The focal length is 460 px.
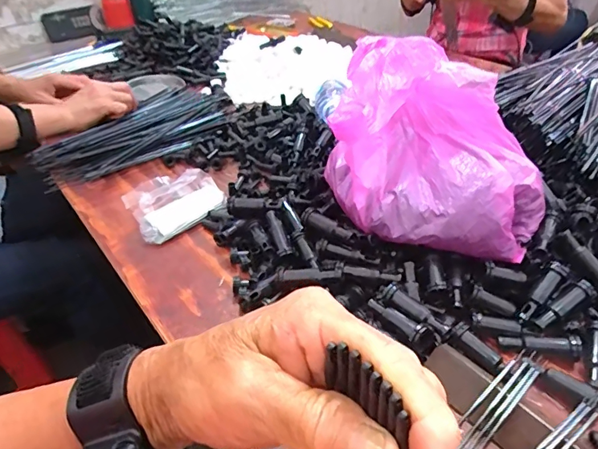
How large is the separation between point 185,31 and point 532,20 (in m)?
0.814

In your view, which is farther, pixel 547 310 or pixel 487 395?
pixel 547 310

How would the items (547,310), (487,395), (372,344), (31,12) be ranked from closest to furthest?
(372,344) → (487,395) → (547,310) → (31,12)

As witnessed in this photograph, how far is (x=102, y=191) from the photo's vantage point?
2.180 feet

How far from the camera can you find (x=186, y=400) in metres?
0.182

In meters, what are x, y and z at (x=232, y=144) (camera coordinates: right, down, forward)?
(-0.107, -0.127, 0.726)

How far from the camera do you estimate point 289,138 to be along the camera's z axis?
2.302ft

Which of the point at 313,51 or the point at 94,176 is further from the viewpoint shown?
the point at 313,51

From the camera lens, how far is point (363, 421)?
0.161m

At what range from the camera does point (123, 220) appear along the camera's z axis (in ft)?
1.968

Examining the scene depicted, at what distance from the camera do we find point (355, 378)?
0.162 meters

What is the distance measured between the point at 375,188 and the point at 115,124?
0.522m

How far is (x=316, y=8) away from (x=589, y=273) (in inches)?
61.00

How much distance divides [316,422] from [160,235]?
443 mm

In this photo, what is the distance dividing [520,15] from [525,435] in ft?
3.344

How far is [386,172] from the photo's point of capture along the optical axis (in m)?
0.469

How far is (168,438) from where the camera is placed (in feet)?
0.716

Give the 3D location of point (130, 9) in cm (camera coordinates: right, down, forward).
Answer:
(-48.9, -62.4, 132.4)

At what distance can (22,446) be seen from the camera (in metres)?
0.235

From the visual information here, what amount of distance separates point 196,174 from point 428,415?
0.513 m

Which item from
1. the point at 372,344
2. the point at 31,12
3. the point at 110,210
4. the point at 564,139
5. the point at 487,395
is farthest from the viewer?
the point at 31,12

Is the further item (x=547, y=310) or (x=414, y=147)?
(x=414, y=147)

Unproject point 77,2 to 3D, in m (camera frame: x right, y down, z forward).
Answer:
(-0.652, -0.652, 1.341)
